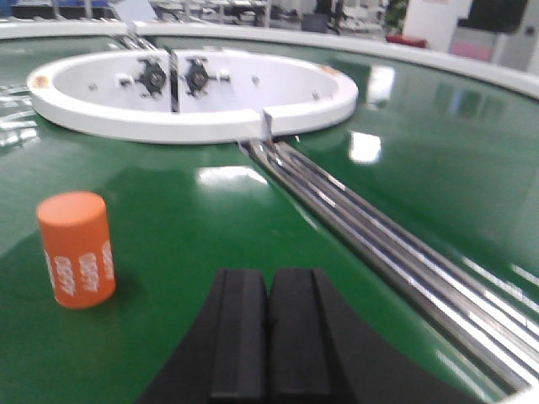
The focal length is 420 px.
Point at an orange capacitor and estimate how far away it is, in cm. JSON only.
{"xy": [73, 222], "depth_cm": 28.7}
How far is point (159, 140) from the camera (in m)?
0.605
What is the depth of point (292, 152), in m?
0.622
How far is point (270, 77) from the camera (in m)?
1.081
